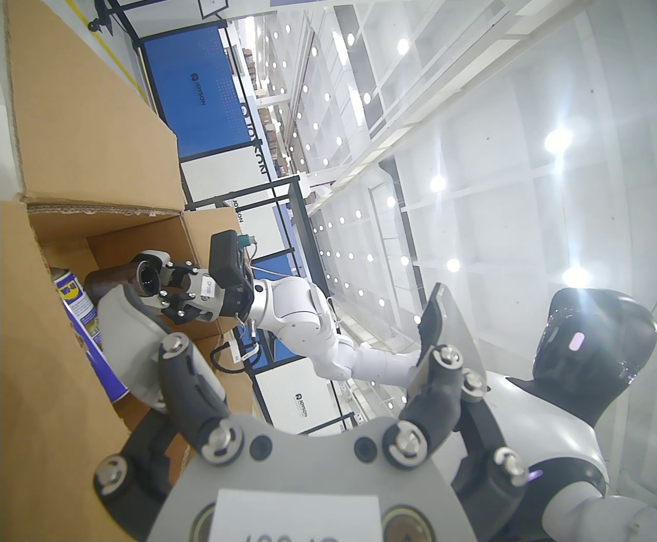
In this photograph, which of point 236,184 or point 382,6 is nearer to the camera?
point 236,184

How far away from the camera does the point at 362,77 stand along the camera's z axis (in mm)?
5544

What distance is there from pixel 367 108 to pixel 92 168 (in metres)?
7.076

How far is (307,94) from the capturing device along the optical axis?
692.9cm

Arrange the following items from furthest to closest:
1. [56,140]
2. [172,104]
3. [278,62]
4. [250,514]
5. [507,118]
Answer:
1. [278,62]
2. [507,118]
3. [172,104]
4. [56,140]
5. [250,514]

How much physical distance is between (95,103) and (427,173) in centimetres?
606.6

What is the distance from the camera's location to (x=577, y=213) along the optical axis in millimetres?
3462

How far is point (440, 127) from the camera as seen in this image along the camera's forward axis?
4.666 m

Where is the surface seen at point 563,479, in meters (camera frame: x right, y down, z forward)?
(0.346, 0.282, 0.296)

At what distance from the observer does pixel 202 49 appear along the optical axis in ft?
8.703

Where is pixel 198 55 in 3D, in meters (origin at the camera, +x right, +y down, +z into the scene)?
(-1.330, -2.532, 2.656)

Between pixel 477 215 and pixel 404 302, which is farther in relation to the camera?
pixel 404 302

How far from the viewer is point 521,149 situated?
145.70 inches

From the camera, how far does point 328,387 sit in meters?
3.281

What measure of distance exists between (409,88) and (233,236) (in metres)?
5.901

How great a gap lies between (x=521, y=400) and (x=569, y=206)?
490.6 centimetres

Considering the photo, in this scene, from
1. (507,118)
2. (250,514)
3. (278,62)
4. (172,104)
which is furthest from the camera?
(278,62)

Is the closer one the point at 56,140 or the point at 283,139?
the point at 56,140

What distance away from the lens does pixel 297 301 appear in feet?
1.334

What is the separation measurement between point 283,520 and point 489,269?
5.614 m

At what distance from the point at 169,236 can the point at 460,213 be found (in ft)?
18.153

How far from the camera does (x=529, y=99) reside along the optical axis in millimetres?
3342

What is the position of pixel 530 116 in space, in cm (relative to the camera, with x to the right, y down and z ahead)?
(326.7, -239.6, 343.4)
